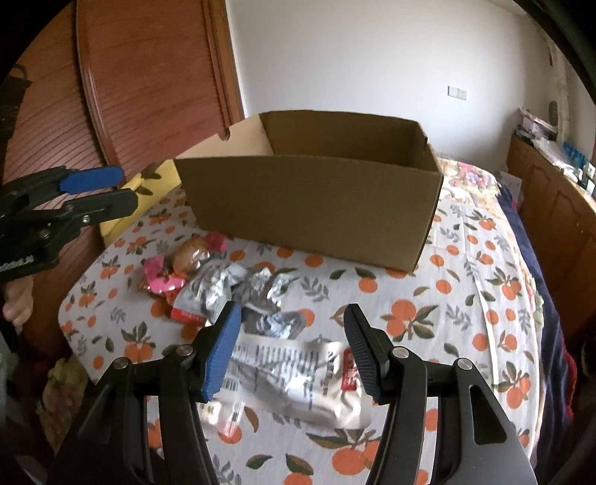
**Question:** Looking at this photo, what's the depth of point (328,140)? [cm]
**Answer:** I'd estimate 39.0 cm.

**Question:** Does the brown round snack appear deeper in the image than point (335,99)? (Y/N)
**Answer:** N

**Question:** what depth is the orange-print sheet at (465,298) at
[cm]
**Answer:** Close to 19.9 cm.

